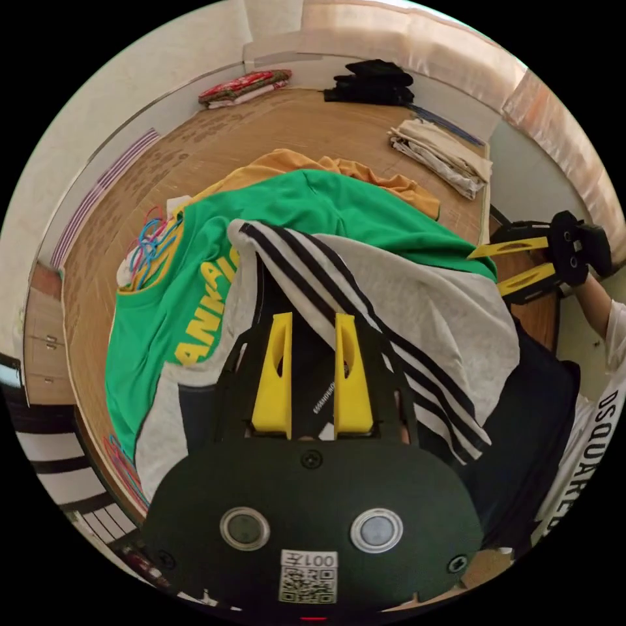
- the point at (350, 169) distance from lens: 31.7 cm
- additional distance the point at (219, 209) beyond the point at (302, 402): 7.0 cm
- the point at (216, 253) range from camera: 25.4 cm
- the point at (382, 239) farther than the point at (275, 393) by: 17.4 cm
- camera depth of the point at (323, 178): 25.9 cm
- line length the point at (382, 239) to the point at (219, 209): 28.3 cm
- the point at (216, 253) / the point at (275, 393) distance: 26.6 cm
